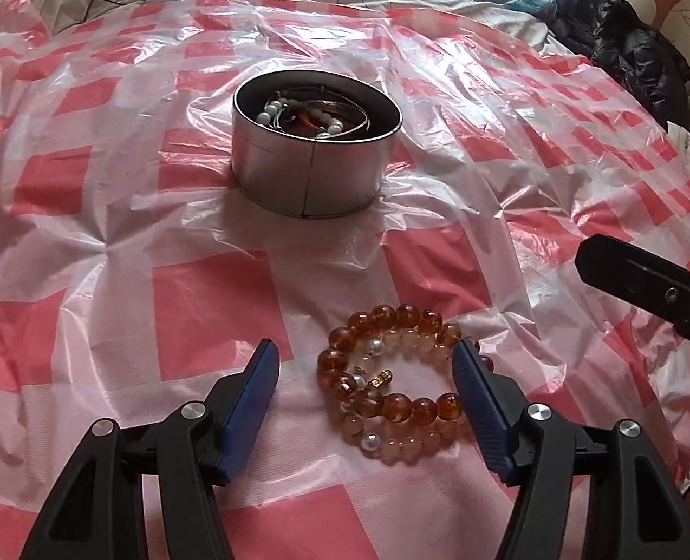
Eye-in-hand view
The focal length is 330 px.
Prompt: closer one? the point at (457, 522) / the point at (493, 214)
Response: the point at (457, 522)

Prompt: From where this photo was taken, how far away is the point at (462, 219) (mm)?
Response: 189 millimeters

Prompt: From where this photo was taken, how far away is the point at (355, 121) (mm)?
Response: 201 millimeters

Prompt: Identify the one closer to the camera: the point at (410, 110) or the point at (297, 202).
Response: the point at (297, 202)

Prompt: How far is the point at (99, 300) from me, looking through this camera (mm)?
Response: 127 millimeters

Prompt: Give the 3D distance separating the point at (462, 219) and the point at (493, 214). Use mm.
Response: 30 millimeters

